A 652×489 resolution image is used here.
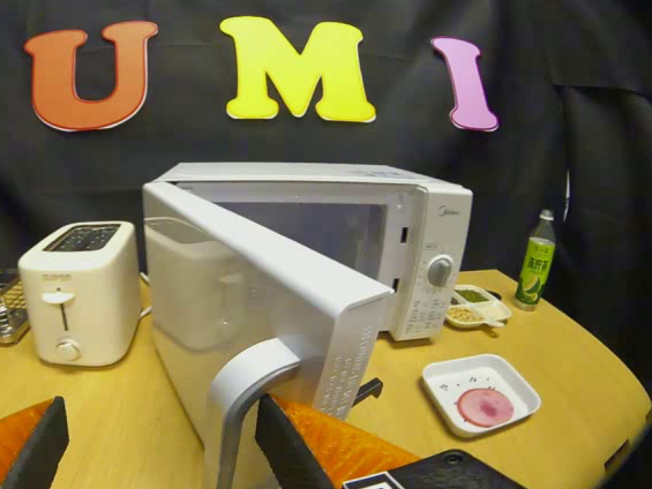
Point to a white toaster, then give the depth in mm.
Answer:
(80, 293), 324 mm

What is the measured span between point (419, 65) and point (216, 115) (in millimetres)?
536

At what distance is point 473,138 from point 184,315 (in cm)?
88.8

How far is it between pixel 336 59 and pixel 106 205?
2.128 feet

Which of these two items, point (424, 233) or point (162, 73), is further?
point (162, 73)

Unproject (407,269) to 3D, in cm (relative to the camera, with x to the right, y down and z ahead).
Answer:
(11.3, 3.6, 49.0)

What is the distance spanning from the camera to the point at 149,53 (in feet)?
2.047

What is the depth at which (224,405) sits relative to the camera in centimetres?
13.3

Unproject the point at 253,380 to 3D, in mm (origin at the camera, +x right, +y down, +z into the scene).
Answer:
(-25, 60, 134)

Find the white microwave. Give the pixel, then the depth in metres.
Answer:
(417,232), 0.467 metres

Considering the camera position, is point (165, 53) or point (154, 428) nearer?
point (154, 428)

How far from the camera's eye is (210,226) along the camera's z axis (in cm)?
20.6

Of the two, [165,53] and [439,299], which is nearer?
[439,299]

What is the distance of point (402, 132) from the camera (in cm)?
83.8

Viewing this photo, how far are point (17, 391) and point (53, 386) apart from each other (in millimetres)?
45

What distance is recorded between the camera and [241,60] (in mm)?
703

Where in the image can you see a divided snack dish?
[473, 306]

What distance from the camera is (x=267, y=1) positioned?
0.686 m

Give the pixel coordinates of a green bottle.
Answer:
(538, 260)

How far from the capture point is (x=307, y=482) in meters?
0.089

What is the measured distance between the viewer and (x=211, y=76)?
2.255 ft

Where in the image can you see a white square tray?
[481,393]
